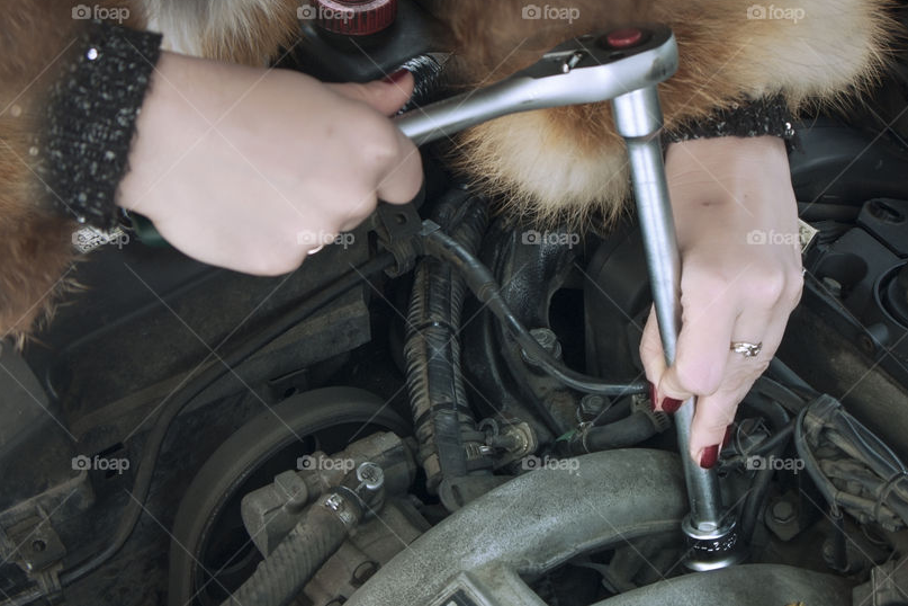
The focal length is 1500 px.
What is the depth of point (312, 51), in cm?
92.6
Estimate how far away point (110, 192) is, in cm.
64.9
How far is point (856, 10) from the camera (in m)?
0.857
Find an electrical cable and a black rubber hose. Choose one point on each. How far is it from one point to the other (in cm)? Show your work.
Electrical cable: at (513, 324), depth ≈ 92.0 cm
Black rubber hose: at (441, 345), depth ≈ 93.4 cm
Difference in the image plane ≈ 4.7 cm
Depth difference = 93.4 − 92.0 = 1.4 cm
Straight-line distance = √(difference in the image plane² + depth difference²) = √(4.7² + 1.4²) = 4.9 cm
